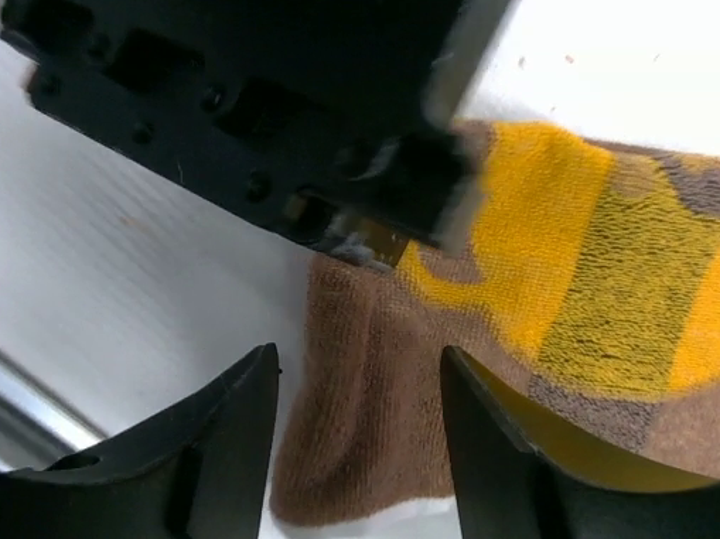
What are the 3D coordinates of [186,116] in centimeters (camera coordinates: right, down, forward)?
(-2.4, -2.1, 7.6)

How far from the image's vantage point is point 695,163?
0.185m

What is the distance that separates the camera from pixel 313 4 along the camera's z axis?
0.210 ft

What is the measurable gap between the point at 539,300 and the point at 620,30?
8.9 centimetres

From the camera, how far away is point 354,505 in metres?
0.184

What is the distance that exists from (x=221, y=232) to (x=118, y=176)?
0.033m

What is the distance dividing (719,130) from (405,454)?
152 millimetres

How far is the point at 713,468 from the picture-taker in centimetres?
21.2

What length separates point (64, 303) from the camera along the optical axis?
0.542 feet

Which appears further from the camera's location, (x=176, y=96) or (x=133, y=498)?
(x=176, y=96)

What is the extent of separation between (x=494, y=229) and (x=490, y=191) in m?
0.013

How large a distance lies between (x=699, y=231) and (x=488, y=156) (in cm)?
8.3

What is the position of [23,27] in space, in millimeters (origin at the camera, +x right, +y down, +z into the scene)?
(-49, -35, 82)

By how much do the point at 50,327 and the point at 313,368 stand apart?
8.0 cm

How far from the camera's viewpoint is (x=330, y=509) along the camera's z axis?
0.183 m

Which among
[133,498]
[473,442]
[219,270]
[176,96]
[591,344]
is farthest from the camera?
[591,344]

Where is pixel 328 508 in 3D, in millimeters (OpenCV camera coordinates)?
(-10, 80, 183)

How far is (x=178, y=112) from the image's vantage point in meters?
0.076

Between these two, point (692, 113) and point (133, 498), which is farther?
point (692, 113)

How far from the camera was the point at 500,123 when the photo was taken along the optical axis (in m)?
0.174

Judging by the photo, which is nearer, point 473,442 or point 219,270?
point 473,442

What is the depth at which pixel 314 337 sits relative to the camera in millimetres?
176

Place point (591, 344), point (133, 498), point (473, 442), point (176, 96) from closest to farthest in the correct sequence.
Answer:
point (133, 498) < point (176, 96) < point (473, 442) < point (591, 344)
